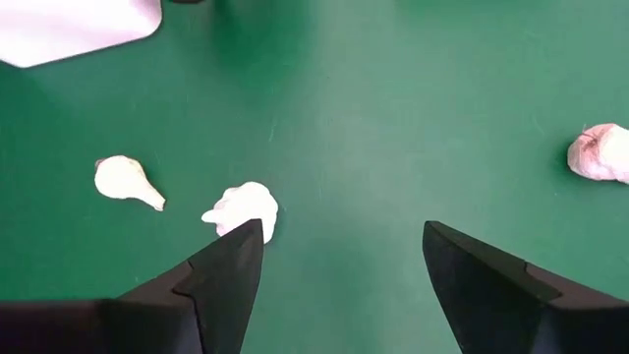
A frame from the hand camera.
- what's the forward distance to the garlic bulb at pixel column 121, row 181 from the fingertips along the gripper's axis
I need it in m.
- Roughly 0.17 m
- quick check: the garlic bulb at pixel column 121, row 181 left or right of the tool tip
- Left
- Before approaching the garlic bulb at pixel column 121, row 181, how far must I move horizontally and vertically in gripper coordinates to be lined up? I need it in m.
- Left 0.19 m, then down 0.05 m
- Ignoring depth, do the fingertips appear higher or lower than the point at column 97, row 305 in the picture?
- Higher
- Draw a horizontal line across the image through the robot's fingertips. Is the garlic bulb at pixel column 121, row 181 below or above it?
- Above
